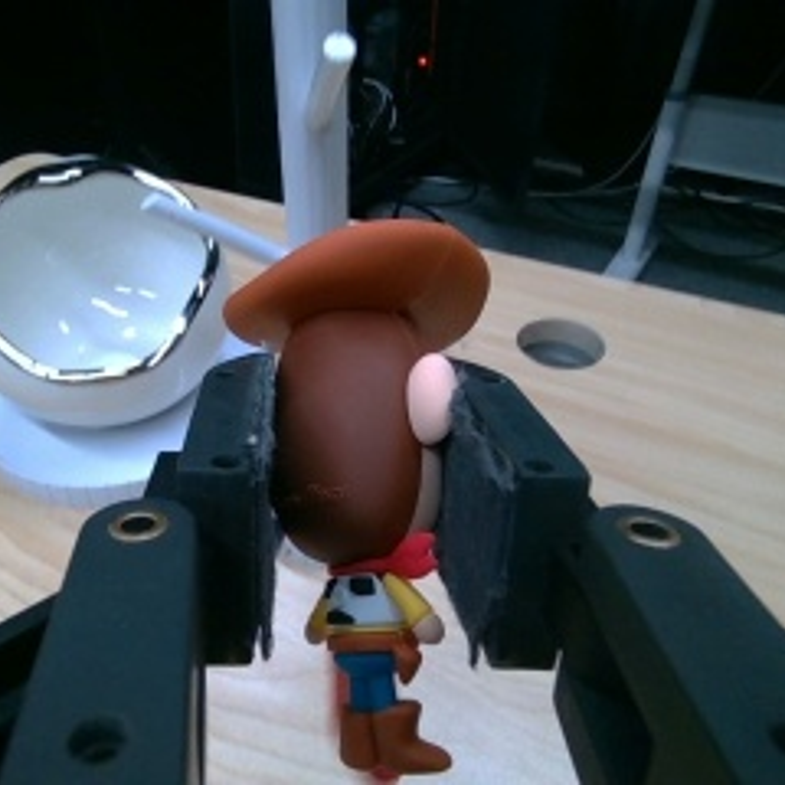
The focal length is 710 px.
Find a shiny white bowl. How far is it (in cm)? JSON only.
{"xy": [89, 286], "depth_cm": 39.7}
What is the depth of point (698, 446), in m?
0.349
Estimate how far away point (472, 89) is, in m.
1.797
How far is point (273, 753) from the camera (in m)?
0.250
